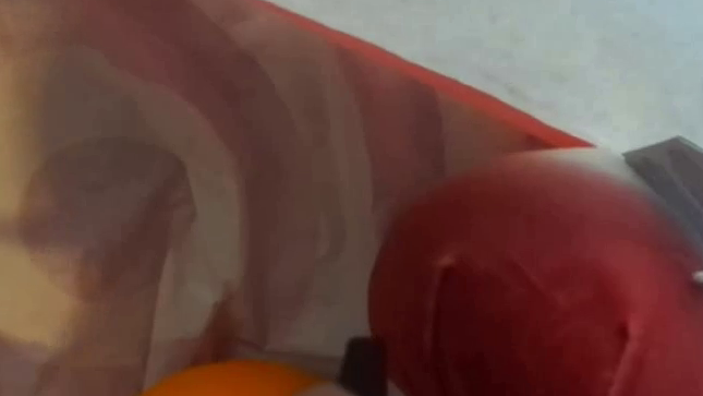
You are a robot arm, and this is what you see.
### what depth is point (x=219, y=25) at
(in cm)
20.5 cm

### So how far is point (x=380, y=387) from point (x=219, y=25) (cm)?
11.1 cm

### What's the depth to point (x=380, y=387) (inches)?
5.1 in

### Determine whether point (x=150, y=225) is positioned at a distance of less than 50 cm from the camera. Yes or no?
Yes

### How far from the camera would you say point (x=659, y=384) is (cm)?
13.3 cm

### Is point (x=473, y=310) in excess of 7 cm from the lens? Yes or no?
Yes

